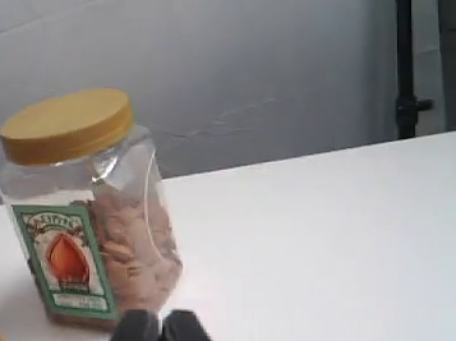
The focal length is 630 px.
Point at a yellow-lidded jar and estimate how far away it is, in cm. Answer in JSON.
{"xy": [79, 179], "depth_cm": 44.0}
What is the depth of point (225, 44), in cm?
95.2
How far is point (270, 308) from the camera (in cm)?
47.8
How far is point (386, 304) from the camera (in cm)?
45.3
